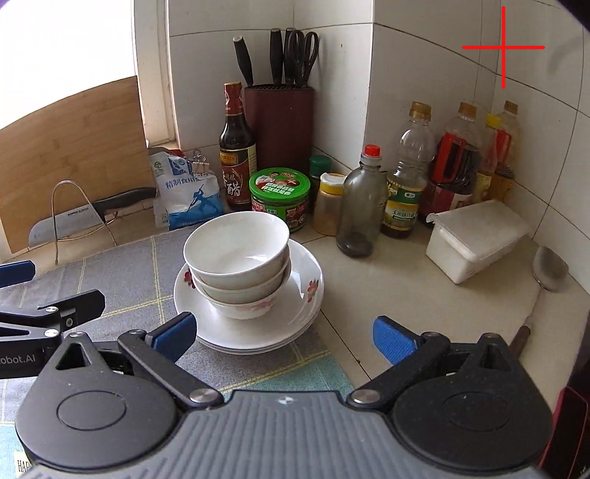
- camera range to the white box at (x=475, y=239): 34 cm
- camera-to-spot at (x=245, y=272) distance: 25 cm
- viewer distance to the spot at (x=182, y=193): 47 cm
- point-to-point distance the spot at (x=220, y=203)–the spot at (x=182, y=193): 7 cm
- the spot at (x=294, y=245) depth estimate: 37 cm
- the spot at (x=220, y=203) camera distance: 49 cm
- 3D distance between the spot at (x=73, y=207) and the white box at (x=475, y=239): 68 cm
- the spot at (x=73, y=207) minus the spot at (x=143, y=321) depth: 7 cm
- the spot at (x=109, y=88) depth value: 36 cm
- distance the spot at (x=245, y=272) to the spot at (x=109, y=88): 45 cm
